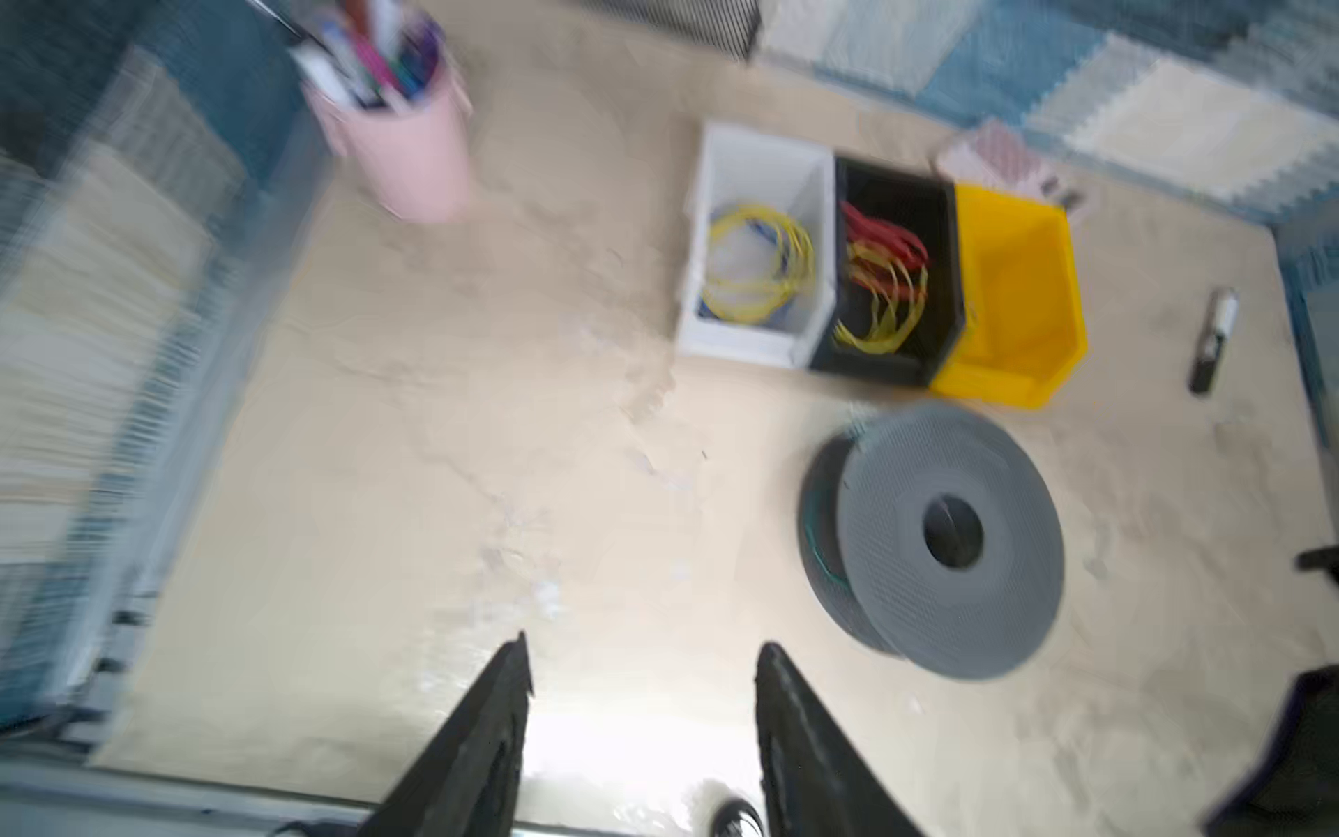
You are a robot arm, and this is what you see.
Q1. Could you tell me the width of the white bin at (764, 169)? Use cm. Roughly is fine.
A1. The white bin at (764, 169) measures 13 centimetres across.

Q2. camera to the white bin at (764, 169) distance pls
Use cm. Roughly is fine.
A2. The white bin at (764, 169) has a depth from the camera of 43 centimetres.

